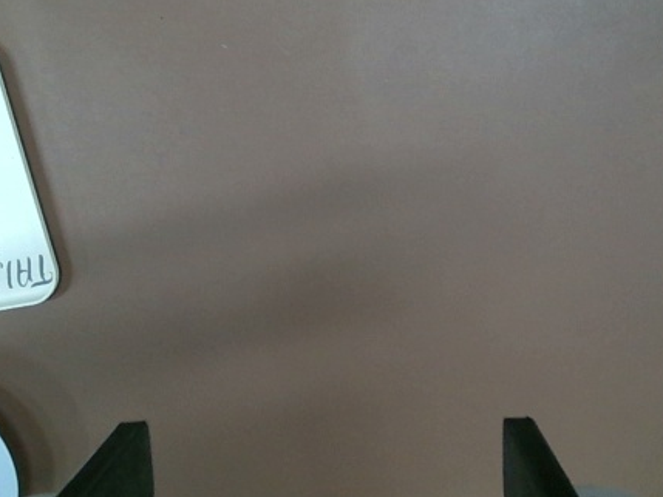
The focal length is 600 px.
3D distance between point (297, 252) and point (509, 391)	24.6 cm
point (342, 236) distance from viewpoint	56.7 cm
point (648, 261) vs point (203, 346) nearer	Point (648, 261)
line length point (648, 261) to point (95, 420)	57.8 cm
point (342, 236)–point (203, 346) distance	18.4 cm
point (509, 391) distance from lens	58.0 cm
